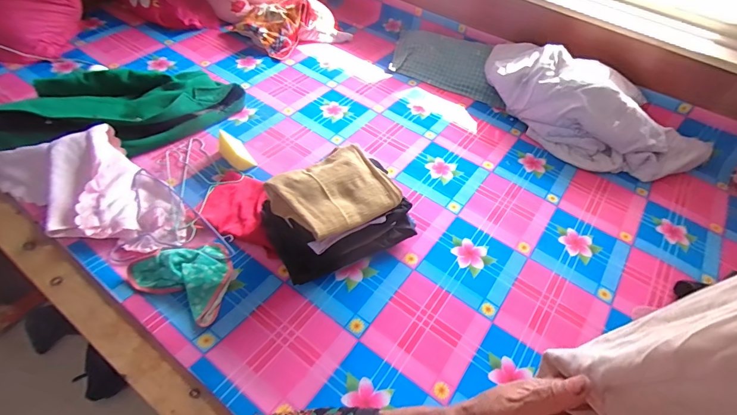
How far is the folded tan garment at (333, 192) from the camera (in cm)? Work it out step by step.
Endpoints: (275, 215), (380, 168)
Physical size ~ 28.6 cm
Size in pixels = sqrt((380 - 275)**2 + (215 - 168)**2) = 115 px
Focal length ~ 380 px
Depth = focal length * physical size / size in pixels = 380 * 28.6 / 115 = 94.5 cm
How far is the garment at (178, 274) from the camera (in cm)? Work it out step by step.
Endpoints: (127, 279), (233, 279)
Physical size ~ 26.9 cm
Size in pixels = 233 - 127 = 106 px
Depth = focal length * physical size / size in pixels = 380 * 26.9 / 106 = 96.4 cm
